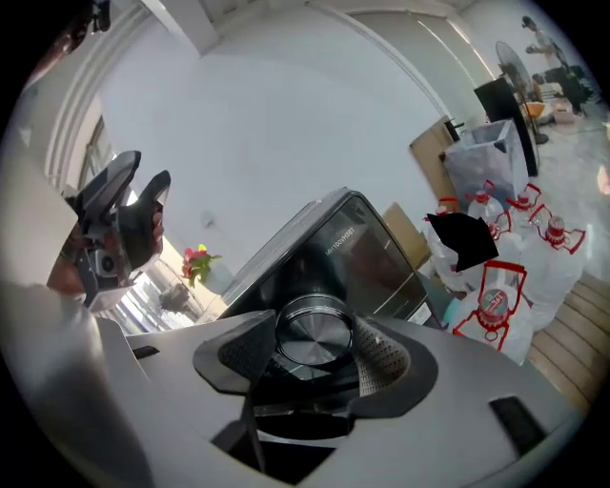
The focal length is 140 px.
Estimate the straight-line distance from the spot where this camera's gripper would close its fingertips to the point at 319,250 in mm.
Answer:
49

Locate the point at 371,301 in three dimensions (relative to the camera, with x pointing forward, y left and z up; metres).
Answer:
(0.129, -0.059, -0.058)

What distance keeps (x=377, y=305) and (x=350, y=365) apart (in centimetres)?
9.0

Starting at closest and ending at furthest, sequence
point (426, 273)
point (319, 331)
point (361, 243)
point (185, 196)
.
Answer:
point (319, 331)
point (361, 243)
point (185, 196)
point (426, 273)

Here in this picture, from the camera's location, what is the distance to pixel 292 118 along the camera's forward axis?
695mm

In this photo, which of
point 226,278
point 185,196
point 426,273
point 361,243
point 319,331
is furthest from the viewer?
point 426,273

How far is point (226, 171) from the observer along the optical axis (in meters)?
0.745

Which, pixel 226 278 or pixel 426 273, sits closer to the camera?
pixel 226 278

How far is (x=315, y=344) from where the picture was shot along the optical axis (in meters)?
0.094

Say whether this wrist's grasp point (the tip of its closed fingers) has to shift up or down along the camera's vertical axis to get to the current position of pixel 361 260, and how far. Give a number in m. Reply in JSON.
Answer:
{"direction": "up", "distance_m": 0.037}

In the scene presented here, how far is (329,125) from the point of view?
72.3cm

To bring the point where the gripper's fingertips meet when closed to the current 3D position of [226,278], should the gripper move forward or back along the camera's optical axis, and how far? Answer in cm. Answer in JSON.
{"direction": "forward", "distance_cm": 26.3}

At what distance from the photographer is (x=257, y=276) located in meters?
0.120

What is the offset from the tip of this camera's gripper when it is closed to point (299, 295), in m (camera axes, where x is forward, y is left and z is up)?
(0.009, 0.002, 0.008)

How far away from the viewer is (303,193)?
823 millimetres

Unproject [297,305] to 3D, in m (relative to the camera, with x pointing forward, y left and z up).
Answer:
(0.096, 0.009, -0.045)

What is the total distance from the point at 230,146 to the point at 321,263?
97.4 cm

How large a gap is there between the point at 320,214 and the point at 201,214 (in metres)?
1.010

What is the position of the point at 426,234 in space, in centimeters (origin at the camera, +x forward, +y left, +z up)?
(96.8, -92.3, 5.7)

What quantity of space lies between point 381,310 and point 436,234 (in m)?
0.775

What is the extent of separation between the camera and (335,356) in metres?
0.095

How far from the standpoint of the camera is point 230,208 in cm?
80.9

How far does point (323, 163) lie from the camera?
785 millimetres

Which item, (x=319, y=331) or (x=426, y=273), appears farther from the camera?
(x=426, y=273)

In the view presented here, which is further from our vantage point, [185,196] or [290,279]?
[185,196]

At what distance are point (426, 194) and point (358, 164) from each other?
59.9cm

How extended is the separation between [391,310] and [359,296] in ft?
0.148
